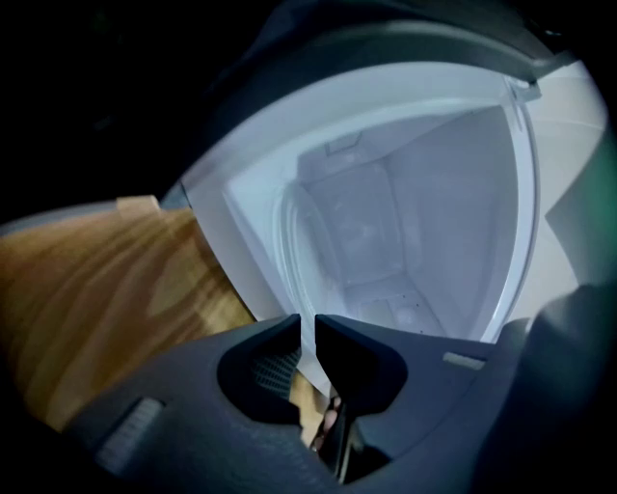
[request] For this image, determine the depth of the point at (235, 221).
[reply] 2.8 in.
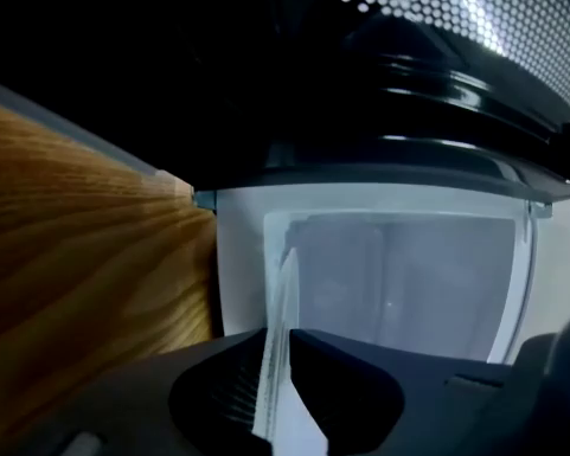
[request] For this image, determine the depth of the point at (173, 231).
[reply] 3.1 in.
